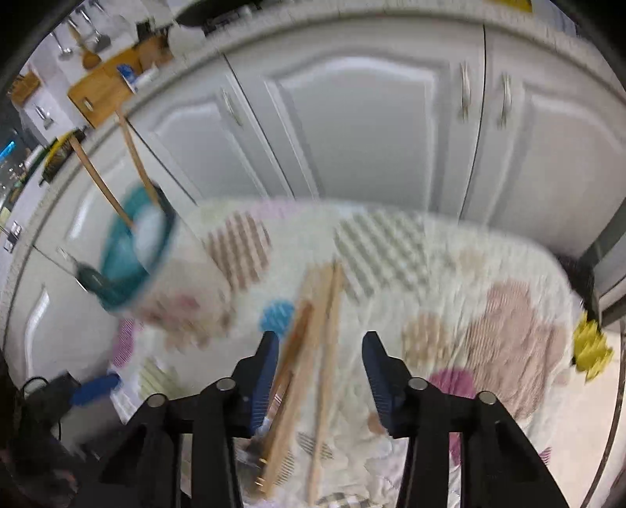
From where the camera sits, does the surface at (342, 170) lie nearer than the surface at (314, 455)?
no
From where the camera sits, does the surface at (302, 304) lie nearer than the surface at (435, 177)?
yes
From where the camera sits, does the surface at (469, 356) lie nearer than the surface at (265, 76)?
yes
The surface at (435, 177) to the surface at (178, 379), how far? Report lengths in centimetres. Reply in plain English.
Roughly 56.3 cm in a straight line.
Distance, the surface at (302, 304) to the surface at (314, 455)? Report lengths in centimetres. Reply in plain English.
About 14.2 cm, straight-line.
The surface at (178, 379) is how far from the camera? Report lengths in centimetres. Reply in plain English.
23.1 cm, roughly.
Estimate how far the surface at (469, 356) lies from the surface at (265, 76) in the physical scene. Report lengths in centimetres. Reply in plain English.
That's roughly 51.9 cm.
